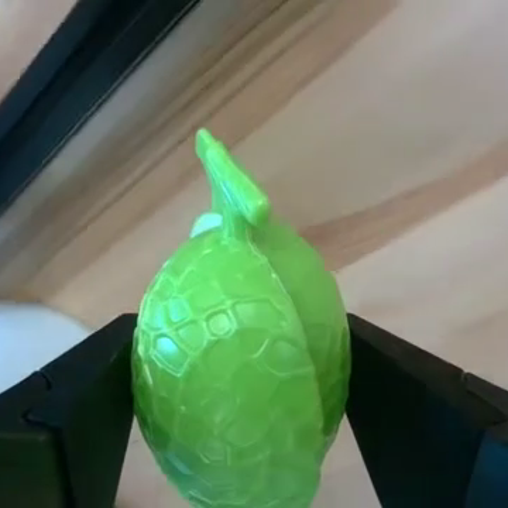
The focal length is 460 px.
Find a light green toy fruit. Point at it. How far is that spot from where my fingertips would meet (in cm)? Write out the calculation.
Where the fingertips would meet: at (246, 338), depth ≈ 11.0 cm
Light green toy fruit: at (243, 359), depth ≈ 7.6 cm
Ahead = object depth - fingertip depth = 7.6 - 11.0 = -3.4 cm
Right of the fingertips ≈ -0.4 cm
Down from the fingertips ≈ -0.2 cm
Distance = √(ahead² + right² + down²) = √((-3.4)² + (-0.4)² + (-0.2)²) = 3.4 cm
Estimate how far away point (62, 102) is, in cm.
13.2
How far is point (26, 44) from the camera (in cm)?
13.5
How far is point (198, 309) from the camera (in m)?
0.08
